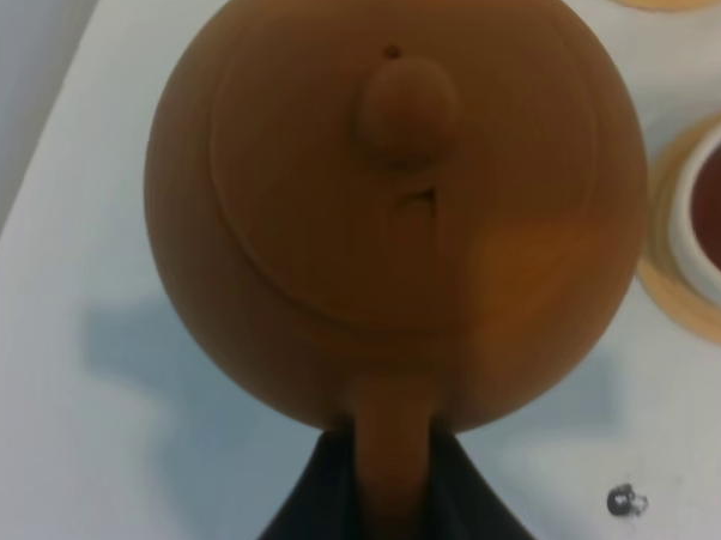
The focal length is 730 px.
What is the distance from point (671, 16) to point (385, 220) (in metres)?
0.18

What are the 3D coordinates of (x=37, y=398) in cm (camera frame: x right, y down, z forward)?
(-13.0, 5.2, 29.7)

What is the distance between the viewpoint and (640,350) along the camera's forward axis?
226 millimetres

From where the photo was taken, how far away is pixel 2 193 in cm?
30.7

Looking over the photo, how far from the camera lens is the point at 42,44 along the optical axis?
308mm

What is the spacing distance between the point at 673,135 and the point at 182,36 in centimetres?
18.5

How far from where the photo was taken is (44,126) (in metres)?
0.30

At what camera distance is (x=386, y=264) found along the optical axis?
9.8cm

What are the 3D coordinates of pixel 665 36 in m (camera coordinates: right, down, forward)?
(0.097, -0.074, 0.233)

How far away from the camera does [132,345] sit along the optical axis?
28.6 cm

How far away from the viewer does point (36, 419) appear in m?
0.30

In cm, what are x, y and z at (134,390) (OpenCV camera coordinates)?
(-8.7, 4.7, 28.4)

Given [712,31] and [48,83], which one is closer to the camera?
[712,31]

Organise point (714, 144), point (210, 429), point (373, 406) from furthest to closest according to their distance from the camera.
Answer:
point (210, 429) > point (714, 144) > point (373, 406)

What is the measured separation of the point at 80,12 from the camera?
0.30 metres

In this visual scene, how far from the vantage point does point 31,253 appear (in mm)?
303

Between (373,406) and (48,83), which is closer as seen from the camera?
(373,406)

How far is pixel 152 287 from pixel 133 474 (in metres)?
0.07

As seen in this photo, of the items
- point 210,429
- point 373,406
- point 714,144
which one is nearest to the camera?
point 373,406

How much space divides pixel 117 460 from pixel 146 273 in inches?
2.87

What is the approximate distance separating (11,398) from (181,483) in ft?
0.28

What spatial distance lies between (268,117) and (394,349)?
0.118ft

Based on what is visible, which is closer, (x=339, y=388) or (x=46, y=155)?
(x=339, y=388)
